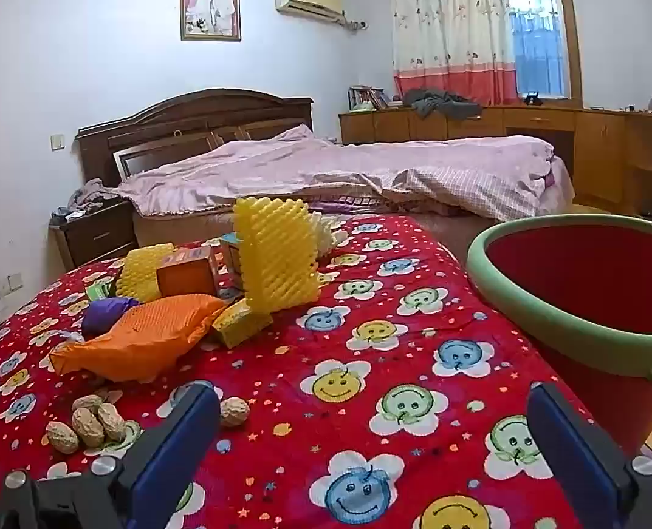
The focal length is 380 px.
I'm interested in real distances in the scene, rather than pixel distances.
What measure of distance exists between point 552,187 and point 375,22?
128.41 inches

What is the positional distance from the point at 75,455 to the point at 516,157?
1.47 meters

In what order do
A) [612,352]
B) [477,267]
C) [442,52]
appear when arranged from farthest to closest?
[442,52] > [477,267] > [612,352]

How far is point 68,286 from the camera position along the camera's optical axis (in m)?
0.45

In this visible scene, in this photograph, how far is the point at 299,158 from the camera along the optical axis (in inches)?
84.73

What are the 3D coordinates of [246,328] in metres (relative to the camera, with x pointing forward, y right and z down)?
(0.255, -0.056, 0.044)

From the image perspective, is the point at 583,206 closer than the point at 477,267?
No

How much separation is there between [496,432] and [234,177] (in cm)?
170.3

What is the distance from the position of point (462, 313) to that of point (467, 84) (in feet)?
11.45

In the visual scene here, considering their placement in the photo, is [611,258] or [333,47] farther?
[333,47]

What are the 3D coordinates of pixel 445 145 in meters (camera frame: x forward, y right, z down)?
(2.040, 0.688, -0.711)

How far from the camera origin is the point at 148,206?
1.72 meters

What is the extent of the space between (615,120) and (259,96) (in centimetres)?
274.8

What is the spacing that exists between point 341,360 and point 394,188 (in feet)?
2.52

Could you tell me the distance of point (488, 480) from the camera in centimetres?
12.0

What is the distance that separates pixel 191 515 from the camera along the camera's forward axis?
0.405ft

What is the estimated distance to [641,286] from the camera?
0.30 m

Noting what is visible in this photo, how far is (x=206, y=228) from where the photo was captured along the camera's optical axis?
1.40 metres

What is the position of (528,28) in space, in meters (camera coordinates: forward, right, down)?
(2.596, 1.798, -2.267)

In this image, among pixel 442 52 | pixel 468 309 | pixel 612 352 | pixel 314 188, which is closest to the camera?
pixel 612 352

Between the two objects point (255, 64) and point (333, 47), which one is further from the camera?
point (333, 47)

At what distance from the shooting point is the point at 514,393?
0.16 m

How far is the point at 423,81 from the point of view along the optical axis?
3293 millimetres
